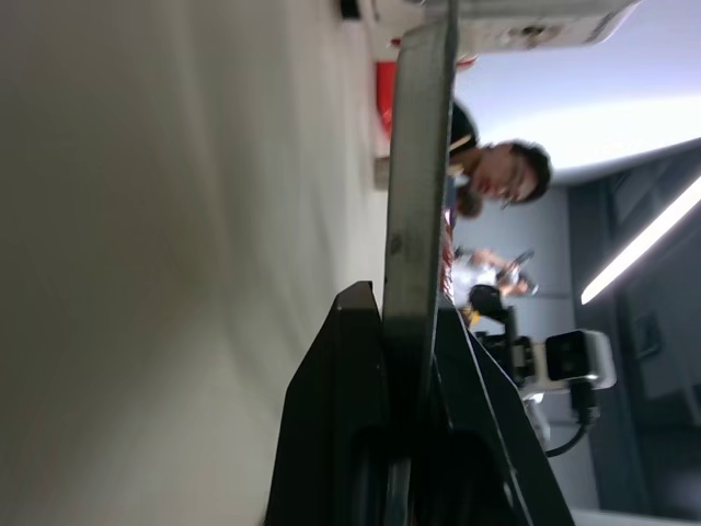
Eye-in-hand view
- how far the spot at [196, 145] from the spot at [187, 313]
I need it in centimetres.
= 3.6
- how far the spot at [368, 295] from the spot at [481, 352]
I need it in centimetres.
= 2.3
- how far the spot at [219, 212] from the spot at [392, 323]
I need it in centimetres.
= 5.5
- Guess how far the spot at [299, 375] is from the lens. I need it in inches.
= 2.6
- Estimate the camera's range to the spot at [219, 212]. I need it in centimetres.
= 10.0
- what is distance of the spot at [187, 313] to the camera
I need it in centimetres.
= 9.0
